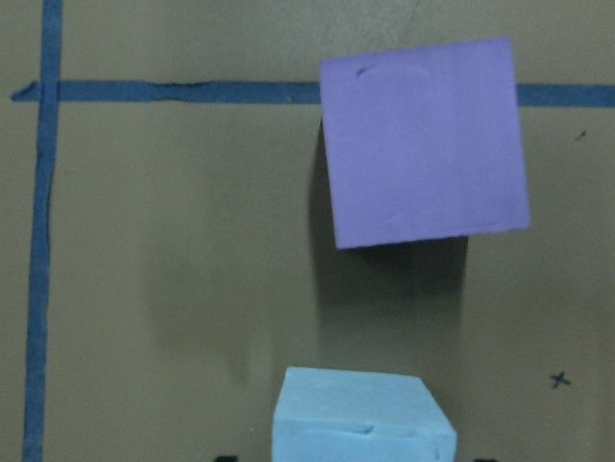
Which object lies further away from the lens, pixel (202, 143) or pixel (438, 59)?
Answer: Pixel (202, 143)
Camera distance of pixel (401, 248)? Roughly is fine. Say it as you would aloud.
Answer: Nineteen centimetres
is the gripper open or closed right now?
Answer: open, tips spread apart
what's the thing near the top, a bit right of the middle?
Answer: it's a purple block.
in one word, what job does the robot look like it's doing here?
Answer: stacking
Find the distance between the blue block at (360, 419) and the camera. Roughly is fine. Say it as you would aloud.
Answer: Thirteen centimetres
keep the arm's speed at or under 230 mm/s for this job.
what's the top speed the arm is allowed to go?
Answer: the arm can go up to 230 mm/s.
